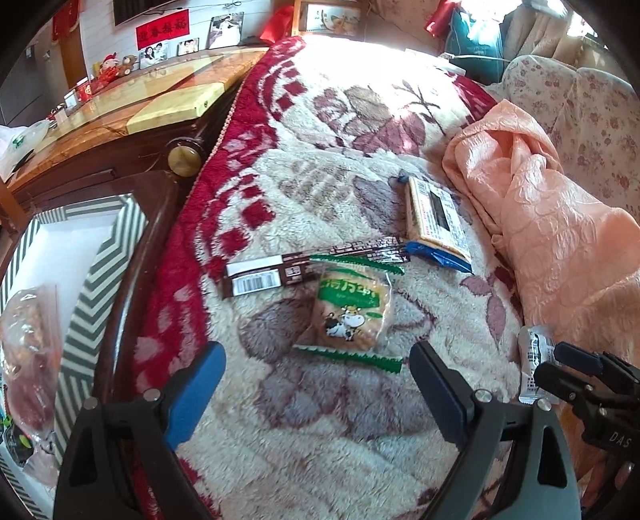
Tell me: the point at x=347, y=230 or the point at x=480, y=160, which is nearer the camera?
The point at x=347, y=230

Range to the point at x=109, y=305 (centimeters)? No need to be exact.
13 centimeters

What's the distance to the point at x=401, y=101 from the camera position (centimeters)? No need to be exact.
29 centimeters

